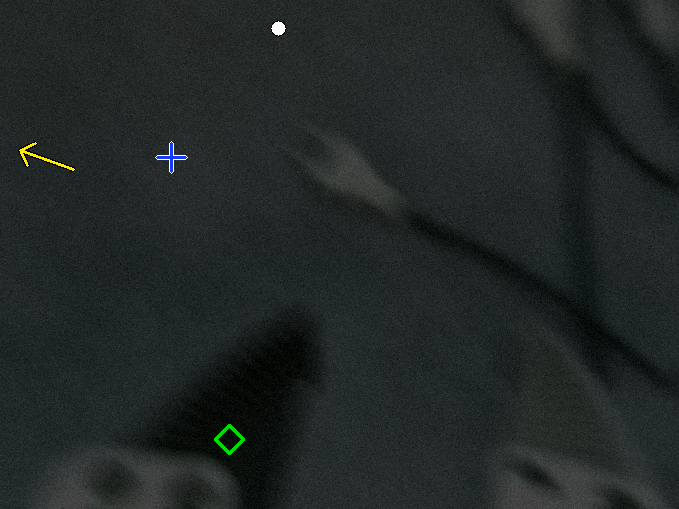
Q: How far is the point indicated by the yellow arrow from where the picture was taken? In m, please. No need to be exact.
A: 0.24 meters
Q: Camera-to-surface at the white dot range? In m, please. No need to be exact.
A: 0.23 meters
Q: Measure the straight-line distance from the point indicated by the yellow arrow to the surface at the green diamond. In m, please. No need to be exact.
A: 0.23 meters
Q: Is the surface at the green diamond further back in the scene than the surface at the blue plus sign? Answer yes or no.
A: no
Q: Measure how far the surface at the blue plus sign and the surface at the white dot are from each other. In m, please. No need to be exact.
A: 0.08 meters
